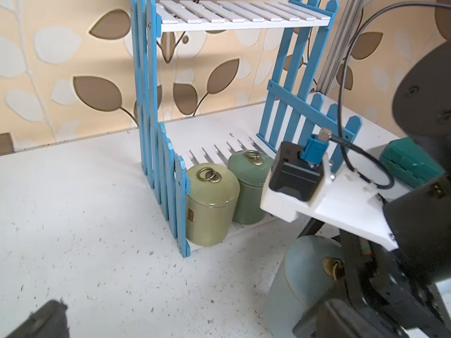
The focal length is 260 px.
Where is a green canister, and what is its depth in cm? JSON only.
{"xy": [213, 198], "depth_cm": 33.5}
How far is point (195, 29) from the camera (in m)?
0.314
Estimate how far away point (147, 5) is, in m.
0.291
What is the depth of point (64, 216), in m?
0.424
